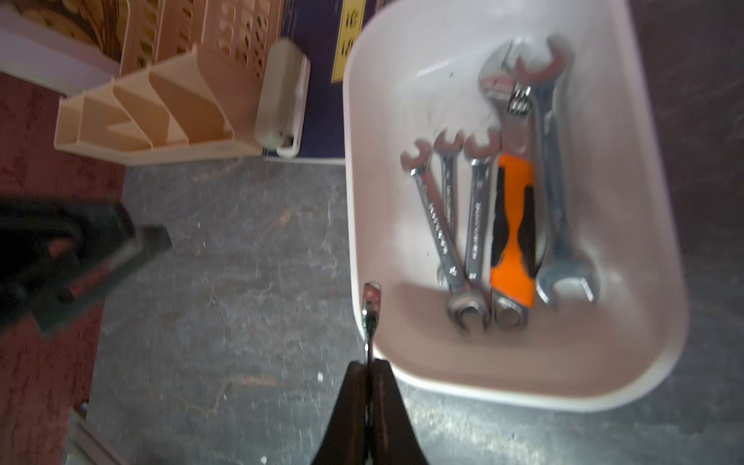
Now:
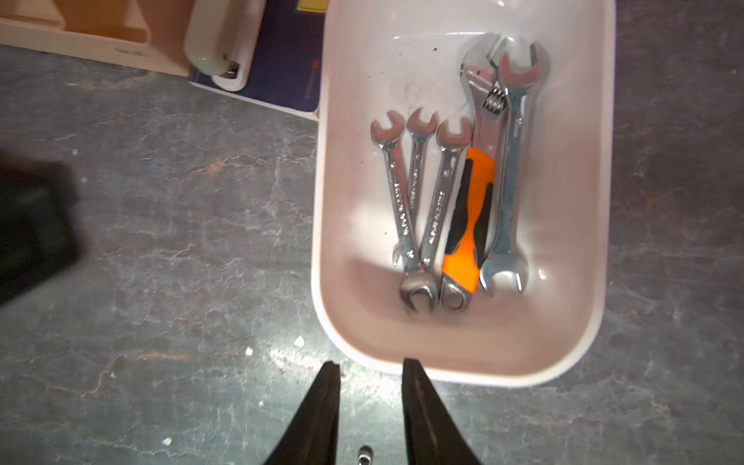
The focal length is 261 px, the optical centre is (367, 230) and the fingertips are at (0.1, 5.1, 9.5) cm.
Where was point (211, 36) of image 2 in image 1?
[270, 120]
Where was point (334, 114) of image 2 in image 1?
[363, 153]
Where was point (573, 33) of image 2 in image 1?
[585, 18]
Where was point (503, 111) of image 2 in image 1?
[530, 110]
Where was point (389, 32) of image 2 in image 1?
[407, 72]
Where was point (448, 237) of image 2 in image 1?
[492, 249]
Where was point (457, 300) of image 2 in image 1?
[513, 317]
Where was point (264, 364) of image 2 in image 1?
[333, 389]
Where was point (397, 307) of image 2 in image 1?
[449, 328]
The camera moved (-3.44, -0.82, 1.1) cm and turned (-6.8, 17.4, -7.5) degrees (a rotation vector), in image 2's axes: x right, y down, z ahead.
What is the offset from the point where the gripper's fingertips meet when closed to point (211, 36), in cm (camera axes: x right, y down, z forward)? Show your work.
In image 1: (270, 120)
Lens distortion: small
Corrected for the turn = (270, 120) rotated by (6.8, -17.4, 7.5) degrees = (176, 35)
Disparity in x = 176 - 211 = -35 px
Pixels from centre = 176 - 367 = -191 px
Depth = (focal length * move right - pixels from centre * move ahead) / disparity = (261 * (-3.44) - (-191) * 1.1) / (-35) = (-897.84 - (-210.1)) / (-35) = -687.74 / (-35) = 19.6 cm
Right of the camera ~ -11.7 cm
Down from the camera ~ -13.6 cm
From the fingertips = (right, down, depth) - fingertips = (-11.7, -13.6, 19.6) - (0.1, 5.1, 9.5) = (-11.8, -18.7, 10.1) cm
Would the fingertips close on that exact spot? no
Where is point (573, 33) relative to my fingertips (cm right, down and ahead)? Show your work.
In image 1: (585, 18)
Lens distortion: small
Corrected for the turn = (585, 18) rotated by (6.8, -17.4, 7.5) degrees = (511, 34)
Disparity in x = 511 - 573 = -62 px
Pixels from centre = 511 - 367 = 144 px
Depth = (focal length * move right - pixels from centre * move ahead) / disparity = (261 * (-3.44) - 144 * 1.1) / (-62) = (-897.84 - 158.4) / (-62) = -1056.24 / (-62) = 17.0 cm
Right of the camera ~ 13.5 cm
Down from the camera ~ -12.0 cm
From the fingertips = (right, down, depth) - fingertips = (13.5, -12.0, 17.0) - (0.1, 5.1, 9.5) = (13.4, -17.1, 7.5) cm
Would the fingertips close on that exact spot? no
